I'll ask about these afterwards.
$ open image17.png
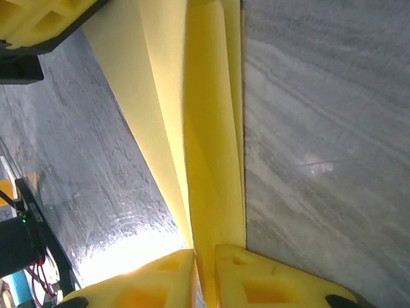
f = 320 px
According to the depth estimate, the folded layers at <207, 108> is 8.6 centimetres from the camera.
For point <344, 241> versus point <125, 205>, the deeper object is point <125, 205>.
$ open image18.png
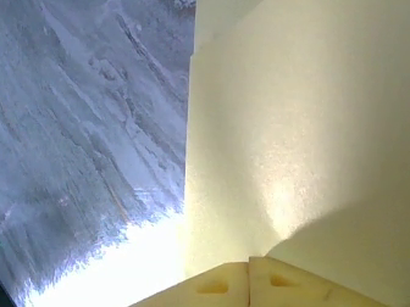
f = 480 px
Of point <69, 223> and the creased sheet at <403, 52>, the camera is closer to the creased sheet at <403, 52>.
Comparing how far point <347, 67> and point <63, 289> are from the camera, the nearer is point <347, 67>.
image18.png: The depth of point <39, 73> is 15.8 centimetres.
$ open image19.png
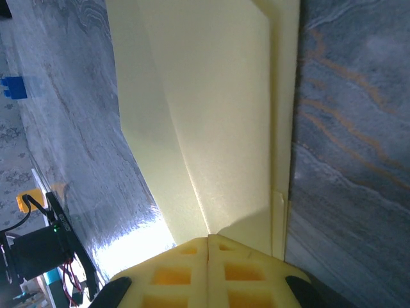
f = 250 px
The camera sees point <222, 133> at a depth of 7.5 centimetres.
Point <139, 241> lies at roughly 15.9 centimetres from the camera.
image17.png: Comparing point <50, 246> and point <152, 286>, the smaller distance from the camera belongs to point <152, 286>.
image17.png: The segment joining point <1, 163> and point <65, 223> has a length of 44.1 centimetres.
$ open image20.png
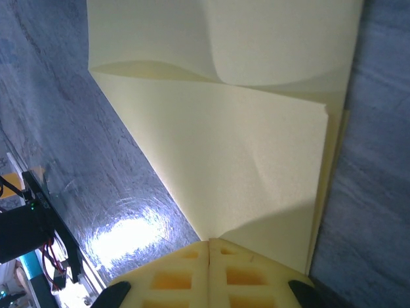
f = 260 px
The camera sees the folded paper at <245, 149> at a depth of 7.0 centimetres.
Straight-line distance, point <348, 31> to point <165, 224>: 10.1 centimetres.
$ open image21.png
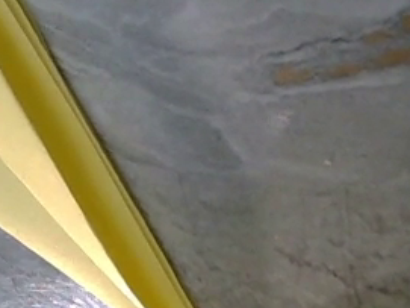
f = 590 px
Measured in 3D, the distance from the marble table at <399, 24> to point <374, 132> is 1.2 centimetres.
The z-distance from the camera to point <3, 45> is 9.7 centimetres.
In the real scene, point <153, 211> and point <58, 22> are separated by 3.3 centimetres, point to point.
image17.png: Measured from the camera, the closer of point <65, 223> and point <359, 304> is point <359, 304>.
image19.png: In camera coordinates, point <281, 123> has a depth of 6.0 centimetres.
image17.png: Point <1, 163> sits 62.1 centimetres from the camera.
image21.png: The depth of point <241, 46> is 7.0 centimetres.
